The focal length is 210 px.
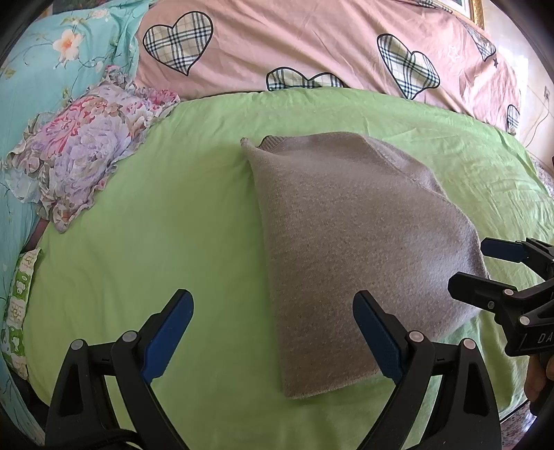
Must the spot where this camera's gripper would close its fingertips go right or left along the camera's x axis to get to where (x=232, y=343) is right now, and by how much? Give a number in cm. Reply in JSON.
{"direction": "left", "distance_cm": 3.4}

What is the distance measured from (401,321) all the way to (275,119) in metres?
0.394

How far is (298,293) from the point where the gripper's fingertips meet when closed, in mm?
30

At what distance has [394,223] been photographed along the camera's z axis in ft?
0.554

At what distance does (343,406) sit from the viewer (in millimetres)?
121

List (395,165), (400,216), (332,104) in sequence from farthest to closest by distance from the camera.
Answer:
(332,104), (395,165), (400,216)

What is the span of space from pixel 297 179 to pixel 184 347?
188mm

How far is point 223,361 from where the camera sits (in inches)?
6.02

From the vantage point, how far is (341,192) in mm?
192

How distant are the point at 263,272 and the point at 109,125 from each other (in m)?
0.456

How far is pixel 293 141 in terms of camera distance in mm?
300

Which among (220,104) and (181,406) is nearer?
(181,406)

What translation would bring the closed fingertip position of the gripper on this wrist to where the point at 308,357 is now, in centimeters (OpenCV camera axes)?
(2.5, 5.4, 0.4)

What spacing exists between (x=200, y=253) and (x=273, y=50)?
1.577 ft

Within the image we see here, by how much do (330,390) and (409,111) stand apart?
1.970ft

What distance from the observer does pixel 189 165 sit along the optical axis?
31.8cm

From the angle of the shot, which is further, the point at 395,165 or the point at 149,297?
the point at 395,165

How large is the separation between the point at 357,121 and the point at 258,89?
26.5 centimetres

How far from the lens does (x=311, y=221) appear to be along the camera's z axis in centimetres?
17.4

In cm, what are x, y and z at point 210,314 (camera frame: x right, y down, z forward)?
(-5.7, 7.4, 18.0)

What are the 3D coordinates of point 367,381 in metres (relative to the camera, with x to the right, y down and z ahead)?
(0.076, 0.120, 0.131)

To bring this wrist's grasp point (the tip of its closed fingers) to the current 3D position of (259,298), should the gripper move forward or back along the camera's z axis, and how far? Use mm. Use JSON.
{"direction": "forward", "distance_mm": 57}

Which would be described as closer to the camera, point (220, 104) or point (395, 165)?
point (395, 165)

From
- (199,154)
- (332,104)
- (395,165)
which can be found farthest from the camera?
(332,104)

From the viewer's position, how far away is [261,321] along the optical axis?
17.4 centimetres

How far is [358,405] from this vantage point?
0.390 feet

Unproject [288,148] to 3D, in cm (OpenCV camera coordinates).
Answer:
(2.2, -12.4, 29.6)
